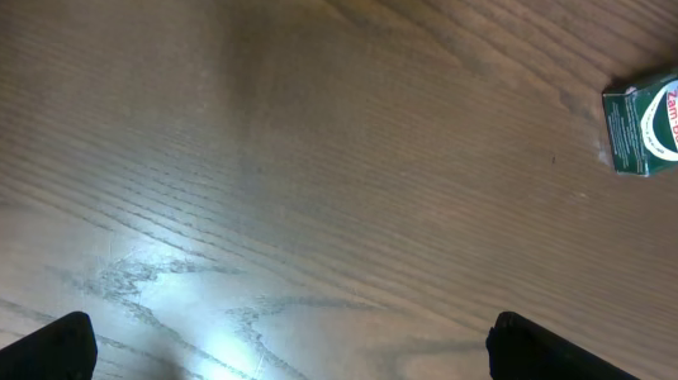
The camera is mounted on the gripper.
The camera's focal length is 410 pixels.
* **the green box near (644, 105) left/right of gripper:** right
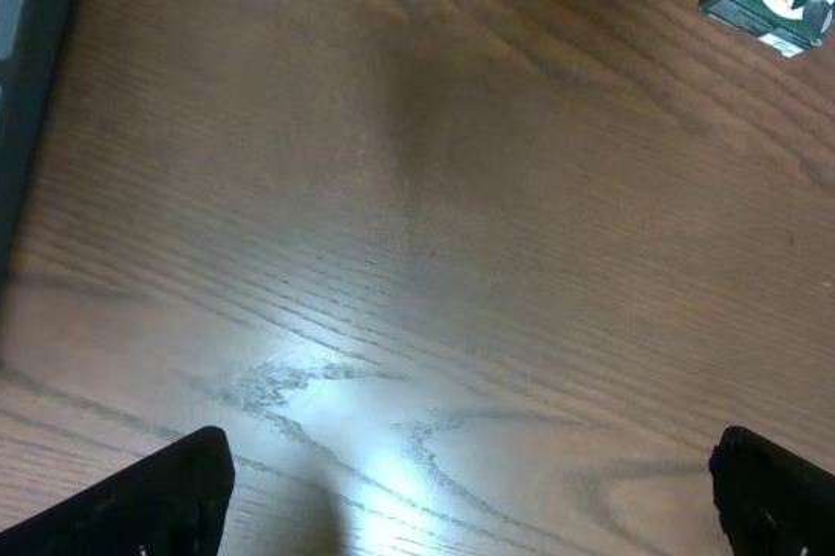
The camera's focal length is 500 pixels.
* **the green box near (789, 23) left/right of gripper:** right
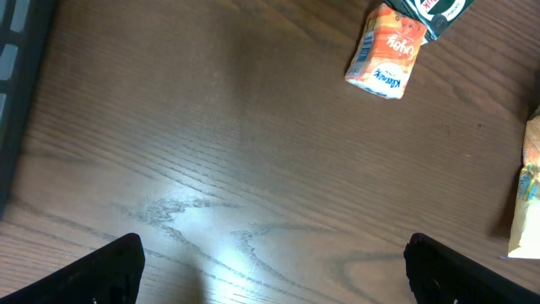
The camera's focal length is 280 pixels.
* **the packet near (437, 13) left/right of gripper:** right
